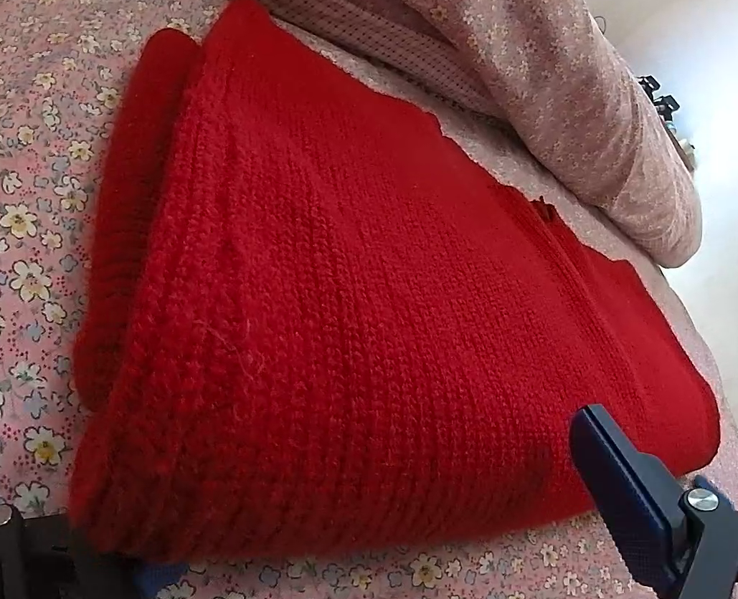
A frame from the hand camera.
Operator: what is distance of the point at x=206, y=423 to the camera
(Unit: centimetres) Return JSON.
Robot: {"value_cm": 6.6}
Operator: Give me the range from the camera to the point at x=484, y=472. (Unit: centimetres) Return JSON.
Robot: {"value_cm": 10.0}
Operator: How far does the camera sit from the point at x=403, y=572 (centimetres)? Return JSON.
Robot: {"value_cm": 11.0}
